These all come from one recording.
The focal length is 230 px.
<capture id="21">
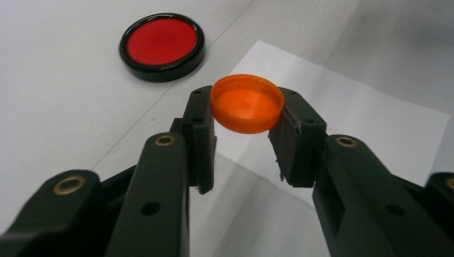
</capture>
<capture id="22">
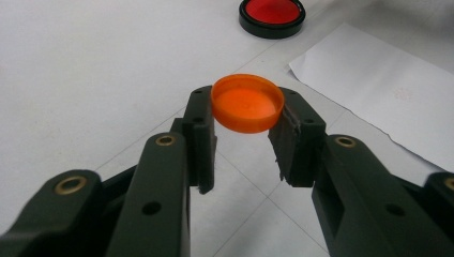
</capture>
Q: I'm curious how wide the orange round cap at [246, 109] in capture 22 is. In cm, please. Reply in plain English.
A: The true width of the orange round cap at [246, 109] in capture 22 is 3.2 centimeters.
